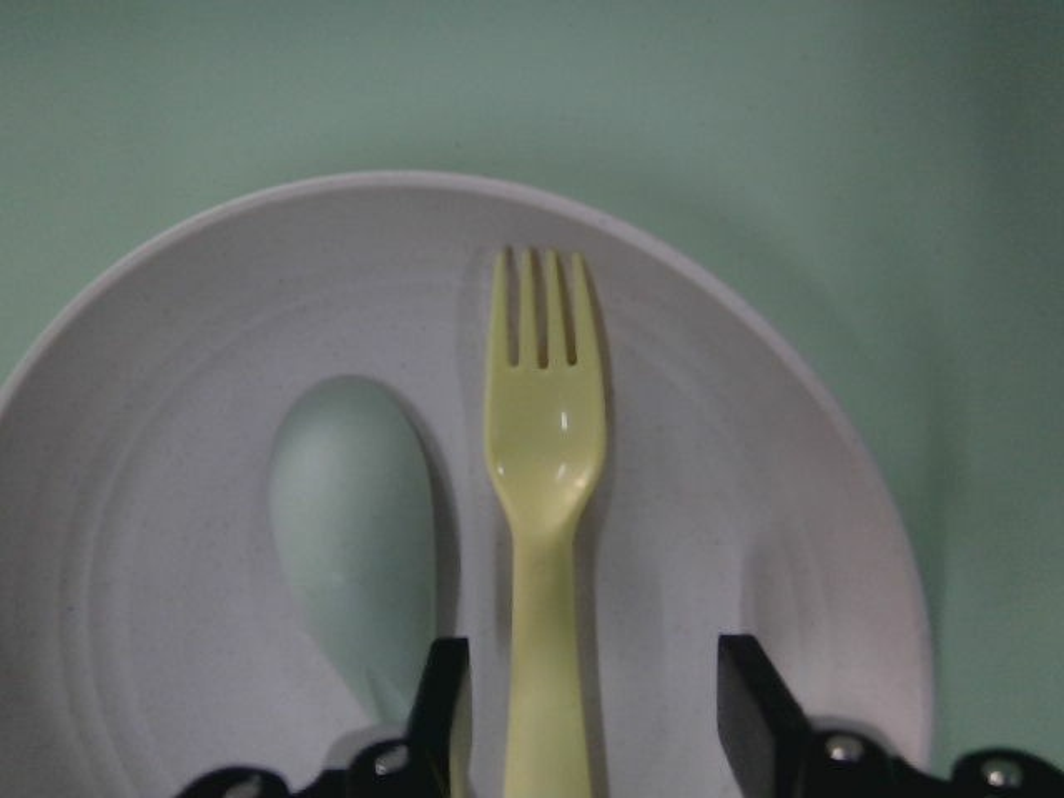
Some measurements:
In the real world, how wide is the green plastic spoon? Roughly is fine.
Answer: That'd be about 32 millimeters.
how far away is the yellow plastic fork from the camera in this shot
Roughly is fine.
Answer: Roughly 156 millimeters from the viewpoint.
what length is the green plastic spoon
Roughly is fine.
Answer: It comes to about 70 millimeters.
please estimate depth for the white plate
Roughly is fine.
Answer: 177 millimeters, roughly.
